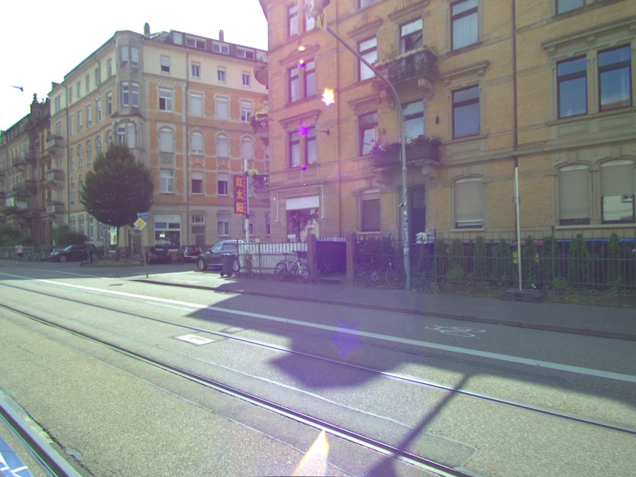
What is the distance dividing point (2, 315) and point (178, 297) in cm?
401

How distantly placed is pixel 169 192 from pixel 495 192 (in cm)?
3012

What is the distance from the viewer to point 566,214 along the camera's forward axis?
1428cm

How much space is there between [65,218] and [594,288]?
50.0 meters

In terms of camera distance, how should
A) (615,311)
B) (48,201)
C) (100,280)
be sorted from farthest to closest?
(48,201) → (100,280) → (615,311)

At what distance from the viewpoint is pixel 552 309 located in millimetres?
8188

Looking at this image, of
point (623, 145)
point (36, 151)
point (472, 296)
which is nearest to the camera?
point (472, 296)

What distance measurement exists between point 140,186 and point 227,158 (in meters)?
11.5

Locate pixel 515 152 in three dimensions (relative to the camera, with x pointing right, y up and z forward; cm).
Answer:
(726, 308, 1489)

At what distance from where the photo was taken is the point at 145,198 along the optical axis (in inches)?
1194

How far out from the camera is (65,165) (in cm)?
4451

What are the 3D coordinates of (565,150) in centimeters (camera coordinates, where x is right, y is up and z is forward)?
(855, 294, 1406)

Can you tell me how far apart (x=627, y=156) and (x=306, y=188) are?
13.4m

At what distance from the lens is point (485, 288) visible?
1004cm

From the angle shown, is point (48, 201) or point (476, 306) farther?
point (48, 201)

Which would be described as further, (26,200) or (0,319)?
(26,200)

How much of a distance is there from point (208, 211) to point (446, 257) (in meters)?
31.3

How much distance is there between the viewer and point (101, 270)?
24290 millimetres

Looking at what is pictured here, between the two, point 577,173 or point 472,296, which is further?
point 577,173

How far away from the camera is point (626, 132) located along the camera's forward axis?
1298 cm

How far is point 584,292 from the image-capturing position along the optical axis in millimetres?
8846

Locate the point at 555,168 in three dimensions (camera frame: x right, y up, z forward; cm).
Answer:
(830, 239, 1426)

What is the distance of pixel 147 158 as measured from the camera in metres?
35.9
